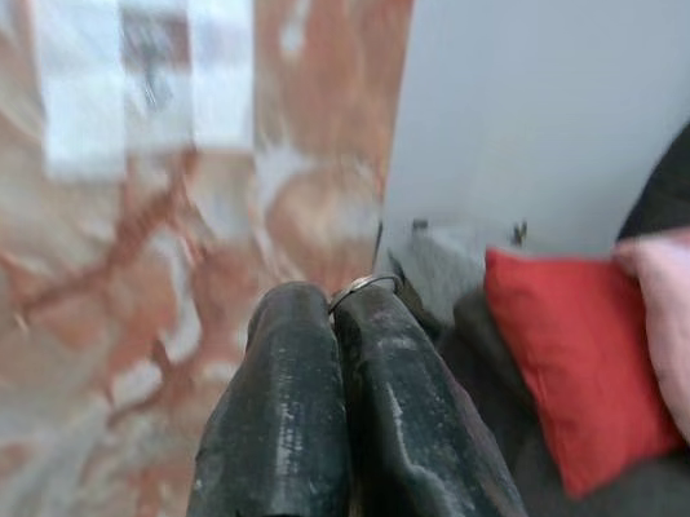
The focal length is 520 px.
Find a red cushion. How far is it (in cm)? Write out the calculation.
Position in the image: (561, 362)
Opposite edges: (547, 257), (633, 462)
Size in the image = √((633 - 547)² + (462 - 257)²) = 222 px
Actual size ≈ 34.7 cm
Depth = focal length × actual size / size in the image = 520 × 34.7 / 222 = 81.3 cm
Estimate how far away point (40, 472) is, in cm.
27.2
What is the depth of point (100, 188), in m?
0.24
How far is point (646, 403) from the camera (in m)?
0.78
